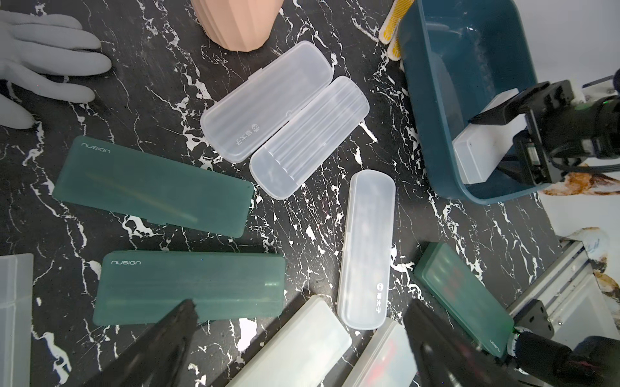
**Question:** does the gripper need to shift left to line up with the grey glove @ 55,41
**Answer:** Yes.

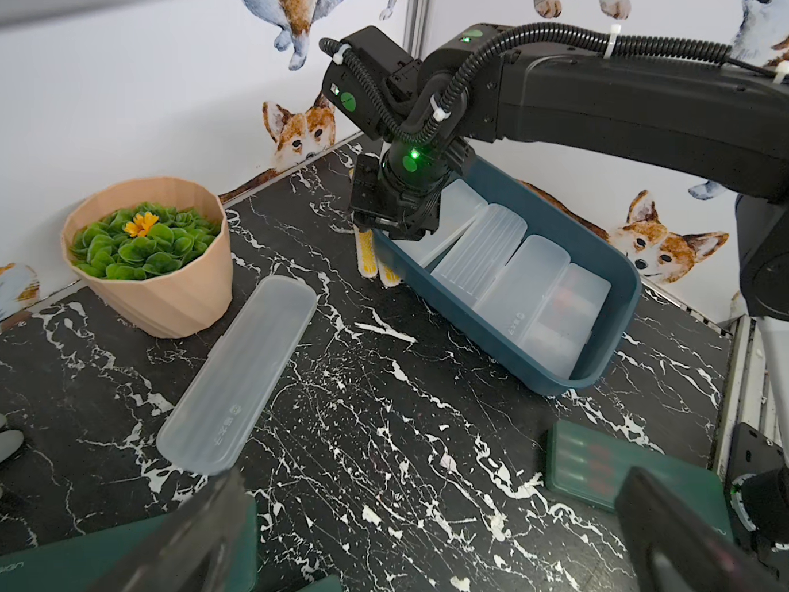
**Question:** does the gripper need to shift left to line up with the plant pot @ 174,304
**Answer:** Yes.

